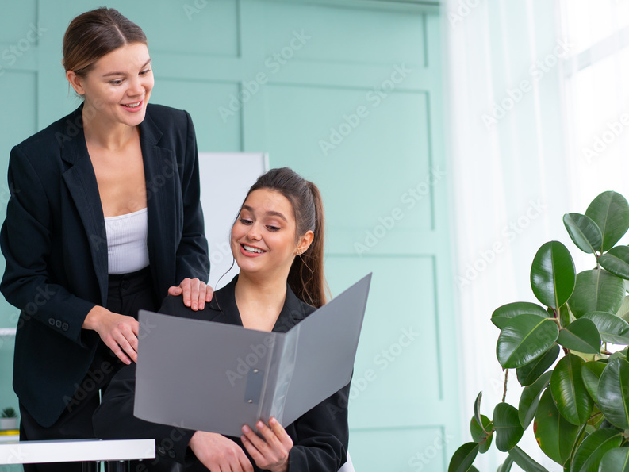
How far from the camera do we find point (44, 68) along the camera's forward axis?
3490 mm

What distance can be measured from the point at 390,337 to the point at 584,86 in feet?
5.20

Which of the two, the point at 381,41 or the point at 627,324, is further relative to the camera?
the point at 381,41

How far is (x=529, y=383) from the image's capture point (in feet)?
5.01

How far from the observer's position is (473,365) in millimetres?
3681

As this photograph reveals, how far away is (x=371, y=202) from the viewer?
3.98m

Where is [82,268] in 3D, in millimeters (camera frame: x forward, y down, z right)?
(1587, 70, -499)

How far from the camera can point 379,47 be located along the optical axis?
4.10 m

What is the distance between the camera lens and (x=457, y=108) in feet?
12.8

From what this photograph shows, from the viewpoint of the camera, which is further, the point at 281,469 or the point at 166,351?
the point at 281,469

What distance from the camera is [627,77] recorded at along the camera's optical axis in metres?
2.90

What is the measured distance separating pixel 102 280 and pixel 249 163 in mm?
1806

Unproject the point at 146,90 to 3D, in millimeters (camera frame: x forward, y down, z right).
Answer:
(1588, -312, -361)

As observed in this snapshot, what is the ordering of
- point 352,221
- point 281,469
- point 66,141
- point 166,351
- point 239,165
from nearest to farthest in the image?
point 166,351 < point 281,469 < point 66,141 < point 239,165 < point 352,221

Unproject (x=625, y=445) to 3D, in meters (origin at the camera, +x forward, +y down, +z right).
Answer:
(1.35, 0.38, 0.56)

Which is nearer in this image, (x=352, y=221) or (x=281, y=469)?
(x=281, y=469)

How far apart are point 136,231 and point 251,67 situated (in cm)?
235

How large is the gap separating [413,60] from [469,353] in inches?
64.8

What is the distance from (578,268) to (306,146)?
1.55 m

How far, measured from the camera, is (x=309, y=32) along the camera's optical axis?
13.0 feet

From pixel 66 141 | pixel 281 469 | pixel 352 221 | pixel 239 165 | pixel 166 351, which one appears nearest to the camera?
pixel 166 351

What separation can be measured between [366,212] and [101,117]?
2.46 metres

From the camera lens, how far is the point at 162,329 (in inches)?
42.3
